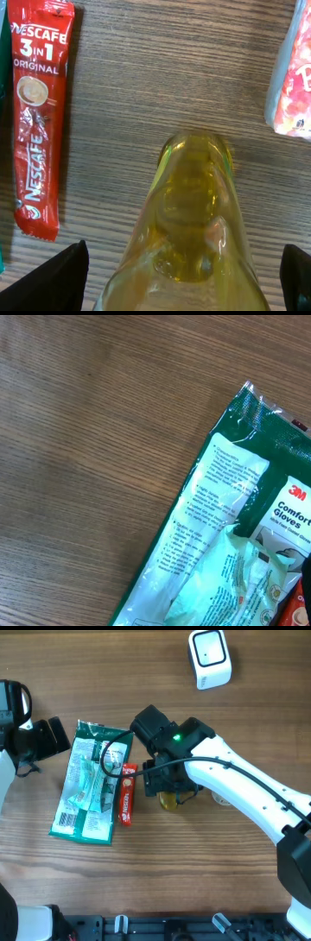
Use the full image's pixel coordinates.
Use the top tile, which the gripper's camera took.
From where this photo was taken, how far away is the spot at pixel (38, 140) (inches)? It's roughly 7 in from the lens.
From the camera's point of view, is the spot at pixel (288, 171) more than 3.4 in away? Yes
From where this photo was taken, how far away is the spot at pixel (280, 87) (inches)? It's roughly 5 in from the lens.
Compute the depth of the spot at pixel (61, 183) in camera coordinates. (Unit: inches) About 8 in from the camera.
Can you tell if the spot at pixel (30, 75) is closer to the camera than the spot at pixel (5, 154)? Yes
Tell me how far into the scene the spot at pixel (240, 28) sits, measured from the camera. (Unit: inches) Its depth is about 6 in.
